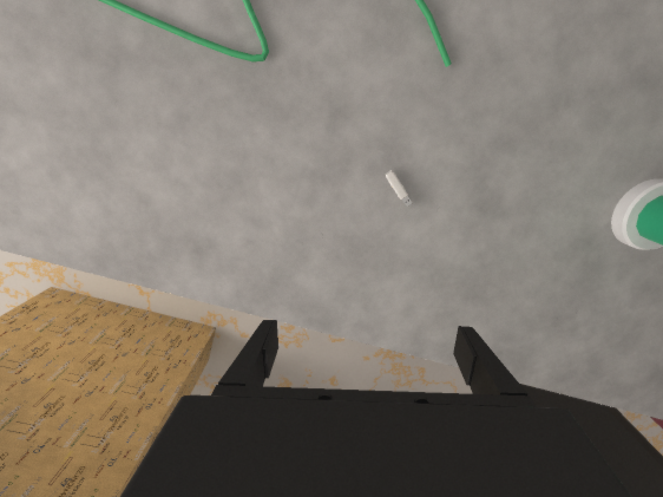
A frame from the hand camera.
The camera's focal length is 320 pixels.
Input: What is the depth value of the plug near (398, 188)?
Output: 381 mm
Input: Between pixel (220, 278) and pixel (122, 393), what's closest to the camera?
Output: Pixel (220, 278)
Input: Judge whether pixel (577, 266) lies more than 290 mm away from the camera. (Y/N)
Output: Y
Input: Which is further into the scene, pixel (146, 182) or pixel (342, 355)?
Output: Pixel (342, 355)
Input: Distance of pixel (563, 266) from the lens?
Output: 427 mm
Input: Quick check: how far is pixel (577, 266) from the plug near (398, 188)?
Output: 281 mm
Input: Depth reading at pixel (237, 59)?
Output: 344 mm
